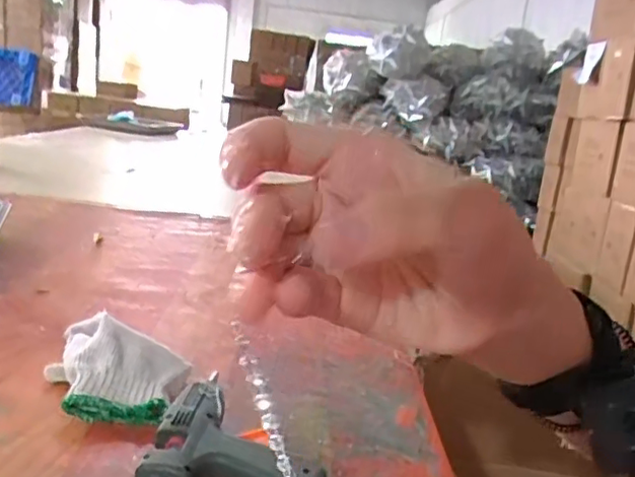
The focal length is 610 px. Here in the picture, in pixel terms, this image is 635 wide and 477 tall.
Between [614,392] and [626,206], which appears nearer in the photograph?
[614,392]

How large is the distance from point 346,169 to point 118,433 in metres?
0.31

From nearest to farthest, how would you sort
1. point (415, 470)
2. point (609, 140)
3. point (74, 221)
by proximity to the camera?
point (415, 470) → point (74, 221) → point (609, 140)

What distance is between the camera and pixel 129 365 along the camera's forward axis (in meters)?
0.47

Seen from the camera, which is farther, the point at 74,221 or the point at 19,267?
the point at 74,221

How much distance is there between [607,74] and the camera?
7.156 feet

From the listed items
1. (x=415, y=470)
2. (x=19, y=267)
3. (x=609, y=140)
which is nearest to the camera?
(x=415, y=470)

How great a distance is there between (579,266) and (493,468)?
167.1cm

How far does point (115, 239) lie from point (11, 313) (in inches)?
11.88

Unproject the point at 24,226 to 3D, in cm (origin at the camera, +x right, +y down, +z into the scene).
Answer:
(-42.7, -1.7, 88.3)

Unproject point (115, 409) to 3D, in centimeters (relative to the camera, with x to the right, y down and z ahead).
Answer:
(-14.7, 12.4, 43.9)

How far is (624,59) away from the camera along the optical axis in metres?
2.20

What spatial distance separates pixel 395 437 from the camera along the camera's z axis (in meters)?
0.46

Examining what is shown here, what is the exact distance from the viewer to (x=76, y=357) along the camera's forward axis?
472 mm

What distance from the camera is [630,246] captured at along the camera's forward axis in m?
2.08

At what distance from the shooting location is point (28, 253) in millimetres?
793

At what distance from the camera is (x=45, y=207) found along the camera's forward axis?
1.01 metres

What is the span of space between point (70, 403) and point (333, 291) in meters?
0.31

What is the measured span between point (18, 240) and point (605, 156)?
7.446ft

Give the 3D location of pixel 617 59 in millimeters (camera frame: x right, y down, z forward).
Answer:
(1038, -620, 2098)

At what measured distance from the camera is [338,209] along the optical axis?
0.725ft

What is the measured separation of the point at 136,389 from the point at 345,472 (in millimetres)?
167

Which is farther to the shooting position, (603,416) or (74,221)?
(74,221)
